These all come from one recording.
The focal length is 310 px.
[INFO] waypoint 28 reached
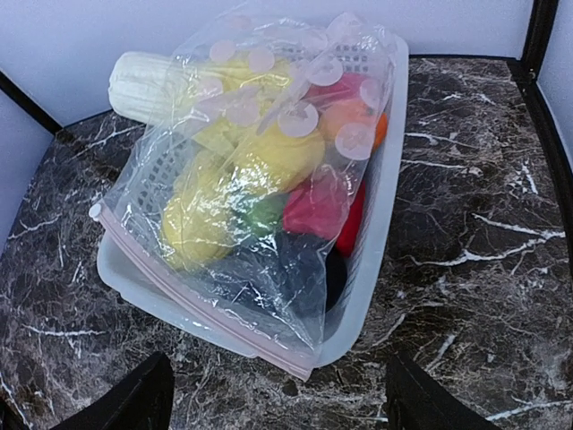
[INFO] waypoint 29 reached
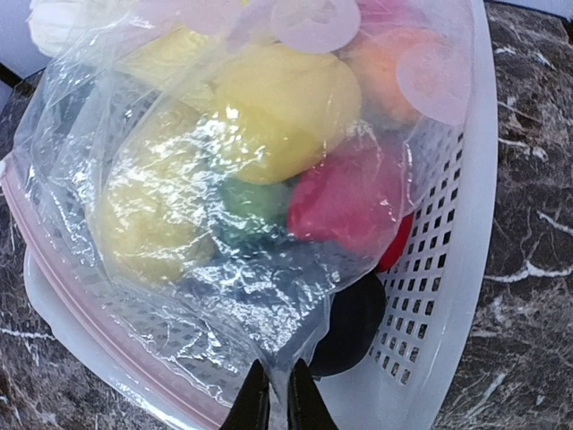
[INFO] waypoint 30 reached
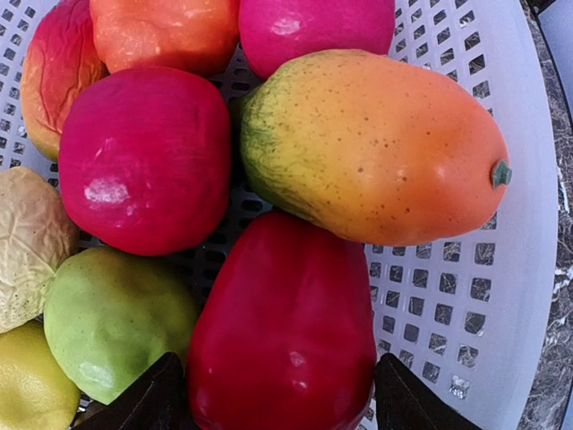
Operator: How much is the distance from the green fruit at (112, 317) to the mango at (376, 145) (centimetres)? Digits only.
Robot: 9.6
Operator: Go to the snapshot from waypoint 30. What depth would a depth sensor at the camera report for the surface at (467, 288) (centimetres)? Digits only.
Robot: 7.9
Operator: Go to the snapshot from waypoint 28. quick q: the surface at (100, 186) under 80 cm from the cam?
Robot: Yes.
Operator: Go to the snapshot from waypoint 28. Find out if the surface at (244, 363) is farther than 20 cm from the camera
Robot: Yes.
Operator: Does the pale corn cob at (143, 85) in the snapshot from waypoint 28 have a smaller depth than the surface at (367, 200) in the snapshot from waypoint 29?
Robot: No.
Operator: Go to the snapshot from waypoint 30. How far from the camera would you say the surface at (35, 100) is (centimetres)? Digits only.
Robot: 11.3
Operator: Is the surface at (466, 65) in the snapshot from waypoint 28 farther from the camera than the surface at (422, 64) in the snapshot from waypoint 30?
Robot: Yes.
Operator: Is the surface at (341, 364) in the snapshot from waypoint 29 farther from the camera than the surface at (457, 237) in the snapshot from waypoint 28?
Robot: No.
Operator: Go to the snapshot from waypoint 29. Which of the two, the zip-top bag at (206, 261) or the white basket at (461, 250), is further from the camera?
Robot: zip-top bag
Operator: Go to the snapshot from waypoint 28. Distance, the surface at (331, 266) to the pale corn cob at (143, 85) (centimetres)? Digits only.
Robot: 25.0
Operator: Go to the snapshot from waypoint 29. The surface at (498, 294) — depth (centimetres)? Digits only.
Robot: 17.8
